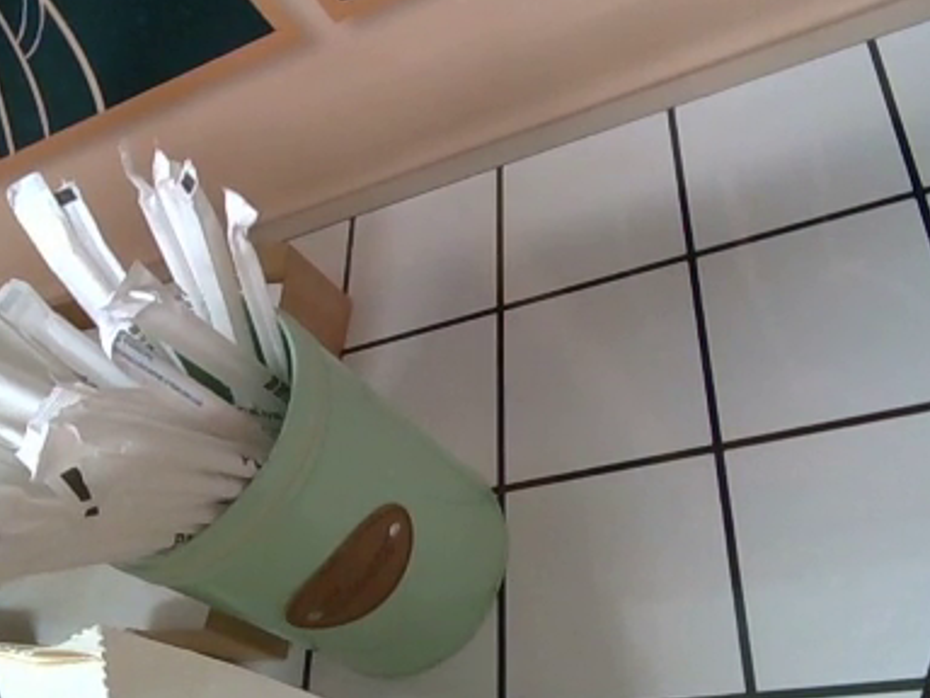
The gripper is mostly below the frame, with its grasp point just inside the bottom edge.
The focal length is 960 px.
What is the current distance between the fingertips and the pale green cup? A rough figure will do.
247mm.
